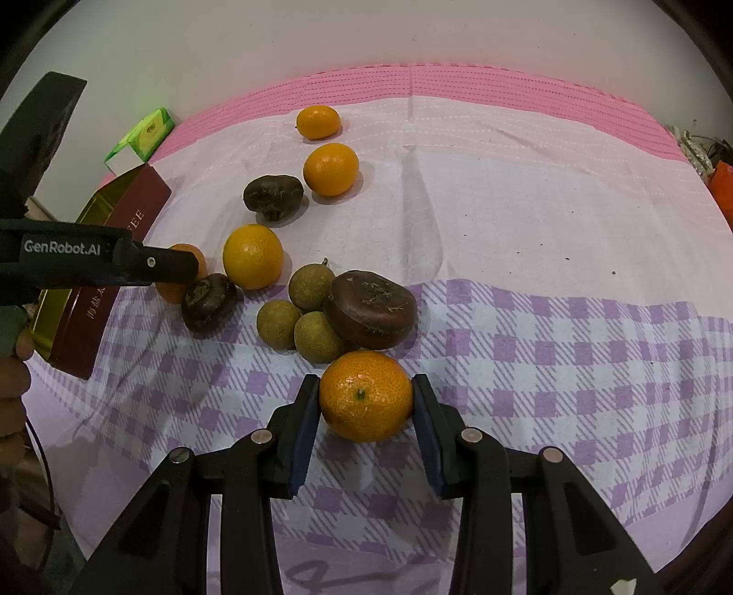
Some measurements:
I wonder if point (358, 537) is further away from the camera than point (229, 120). (Y/N)
N
What's the depth to point (393, 419) in millimeters? Roughly is fine. Write numbers in words.
one hundred millimetres
What's the z-distance of point (407, 353) from the camera in millimeters? Roughly is fine. Write numbers in words.
one hundred thirty-three millimetres
